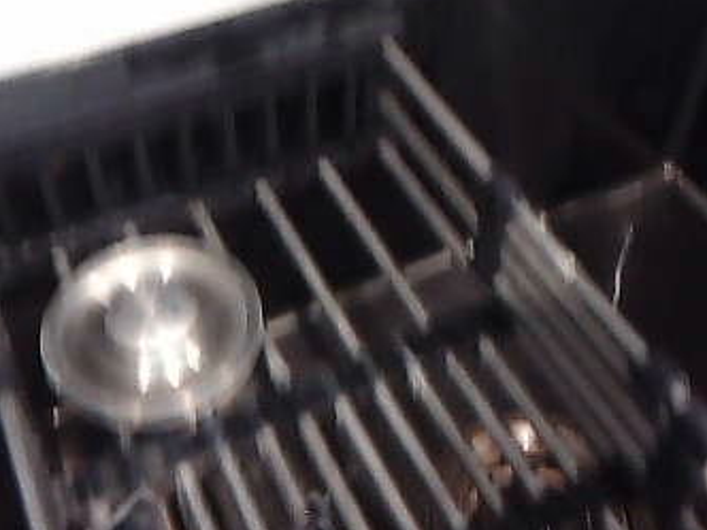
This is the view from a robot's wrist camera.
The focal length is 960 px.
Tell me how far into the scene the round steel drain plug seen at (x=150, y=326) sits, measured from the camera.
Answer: 37.5 centimeters
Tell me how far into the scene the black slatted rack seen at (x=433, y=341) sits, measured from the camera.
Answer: 38.9 centimeters
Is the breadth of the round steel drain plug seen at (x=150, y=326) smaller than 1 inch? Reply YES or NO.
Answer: NO
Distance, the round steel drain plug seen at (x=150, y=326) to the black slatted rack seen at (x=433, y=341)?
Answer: 11.3 centimeters
